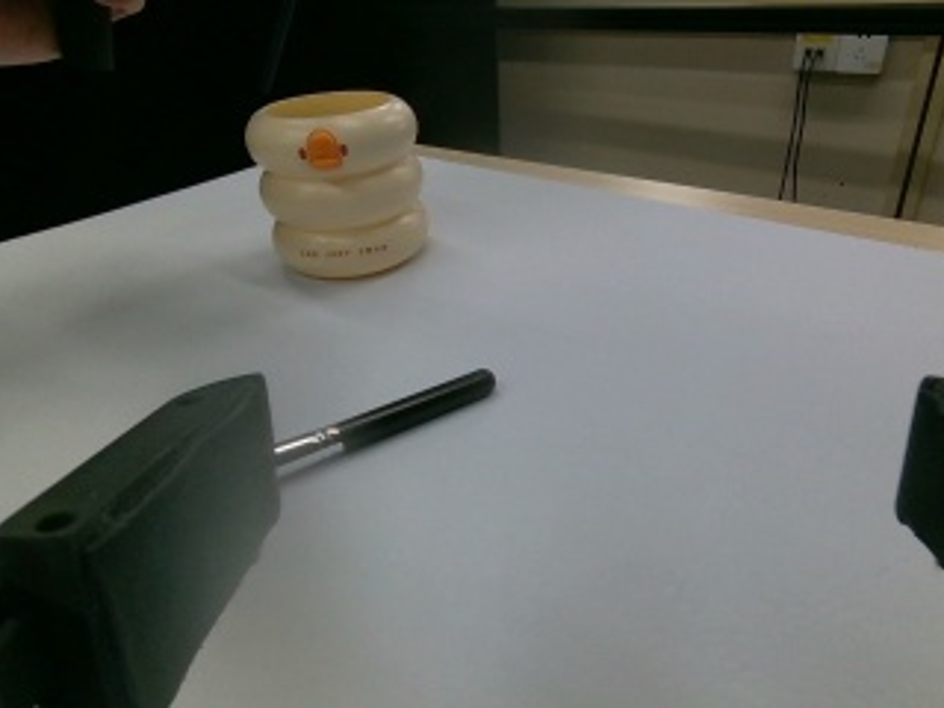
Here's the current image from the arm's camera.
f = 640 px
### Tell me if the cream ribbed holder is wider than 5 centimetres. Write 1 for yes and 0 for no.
1

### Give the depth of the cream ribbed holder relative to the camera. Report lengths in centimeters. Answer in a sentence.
The distance between the camera and the cream ribbed holder comes out to 35.4 centimetres.

